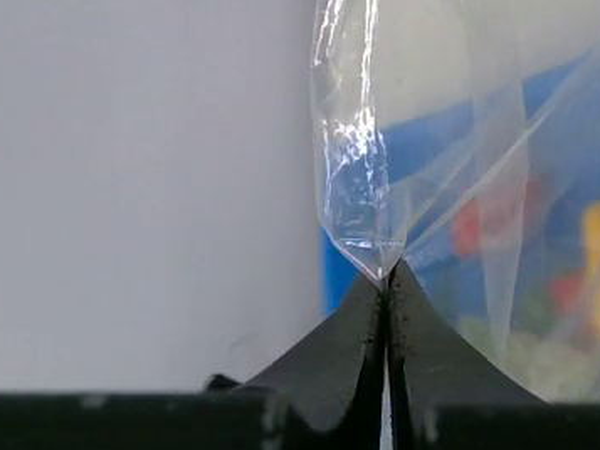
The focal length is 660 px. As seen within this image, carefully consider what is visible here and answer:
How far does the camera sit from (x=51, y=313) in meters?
0.798

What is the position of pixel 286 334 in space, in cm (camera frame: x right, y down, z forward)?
(-2.0, 14.5, 92.5)

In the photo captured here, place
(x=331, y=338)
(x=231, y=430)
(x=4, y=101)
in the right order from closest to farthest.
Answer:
(x=231, y=430)
(x=331, y=338)
(x=4, y=101)

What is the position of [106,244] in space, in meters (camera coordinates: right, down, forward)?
(-0.231, 0.018, 0.828)

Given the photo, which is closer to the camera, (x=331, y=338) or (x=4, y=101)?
(x=331, y=338)

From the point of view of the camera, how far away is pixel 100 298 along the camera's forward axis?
0.822 meters

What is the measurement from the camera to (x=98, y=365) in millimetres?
819

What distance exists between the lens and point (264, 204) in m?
0.920

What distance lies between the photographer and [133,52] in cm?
85.0

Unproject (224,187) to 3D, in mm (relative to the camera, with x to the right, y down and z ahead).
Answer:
(-100, -57, 895)

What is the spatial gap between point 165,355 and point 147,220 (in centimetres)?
16.9

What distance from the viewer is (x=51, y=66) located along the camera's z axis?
0.808m

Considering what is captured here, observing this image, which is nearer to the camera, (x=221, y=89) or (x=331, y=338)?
(x=331, y=338)

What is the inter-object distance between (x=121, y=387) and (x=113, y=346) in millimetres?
50

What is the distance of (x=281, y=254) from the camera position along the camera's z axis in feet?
3.041

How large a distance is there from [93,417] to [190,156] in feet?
2.793

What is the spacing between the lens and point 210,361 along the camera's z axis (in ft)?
2.879

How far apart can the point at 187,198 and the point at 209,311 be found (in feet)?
0.486

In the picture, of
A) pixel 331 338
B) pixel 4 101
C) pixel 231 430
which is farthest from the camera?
pixel 4 101

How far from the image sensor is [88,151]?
2.698 feet

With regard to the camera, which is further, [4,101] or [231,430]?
[4,101]

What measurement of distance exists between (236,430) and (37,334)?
2.670 feet
